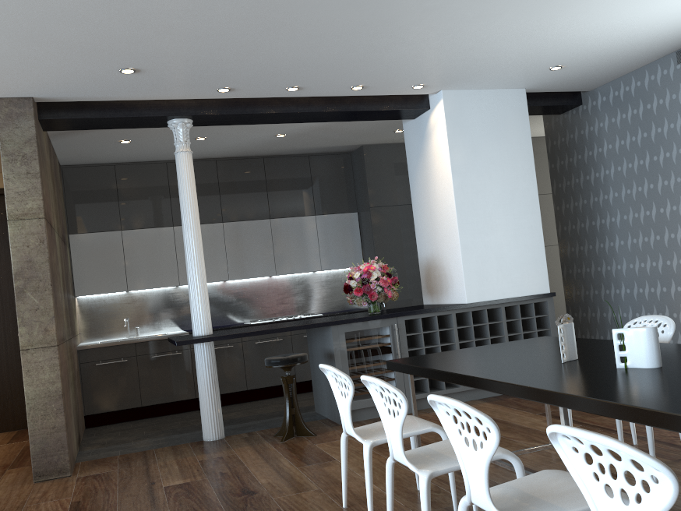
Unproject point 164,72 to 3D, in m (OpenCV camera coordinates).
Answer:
(-1.34, -1.39, 5.29)

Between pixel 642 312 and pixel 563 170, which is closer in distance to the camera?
pixel 642 312

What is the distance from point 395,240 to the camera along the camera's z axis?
28.9 ft

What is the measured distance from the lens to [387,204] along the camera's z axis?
8.83m

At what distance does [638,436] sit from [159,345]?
17.0 feet

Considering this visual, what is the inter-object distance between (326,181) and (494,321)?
3.25 metres

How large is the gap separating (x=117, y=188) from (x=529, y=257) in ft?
15.8

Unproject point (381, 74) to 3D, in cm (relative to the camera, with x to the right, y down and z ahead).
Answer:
(35, -155, 593)

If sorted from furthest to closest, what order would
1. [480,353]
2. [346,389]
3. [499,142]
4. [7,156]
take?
[499,142], [7,156], [480,353], [346,389]

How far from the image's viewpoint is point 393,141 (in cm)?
882

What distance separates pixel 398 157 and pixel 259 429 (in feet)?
13.5

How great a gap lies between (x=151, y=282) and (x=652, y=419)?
6.91 metres

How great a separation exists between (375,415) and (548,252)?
4346 mm

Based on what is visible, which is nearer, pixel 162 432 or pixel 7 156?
pixel 7 156

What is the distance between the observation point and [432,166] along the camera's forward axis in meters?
6.97

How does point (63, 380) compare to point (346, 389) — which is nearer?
point (346, 389)

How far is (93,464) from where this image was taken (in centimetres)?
571

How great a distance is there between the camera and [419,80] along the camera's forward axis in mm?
6242

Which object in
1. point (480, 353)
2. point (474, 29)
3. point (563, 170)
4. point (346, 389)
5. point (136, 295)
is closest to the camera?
point (346, 389)

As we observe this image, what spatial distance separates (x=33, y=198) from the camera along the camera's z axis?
546 cm

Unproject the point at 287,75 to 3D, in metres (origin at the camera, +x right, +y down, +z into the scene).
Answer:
(-0.44, -1.47, 5.69)

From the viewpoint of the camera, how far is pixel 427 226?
7218 mm

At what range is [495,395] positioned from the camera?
6694mm
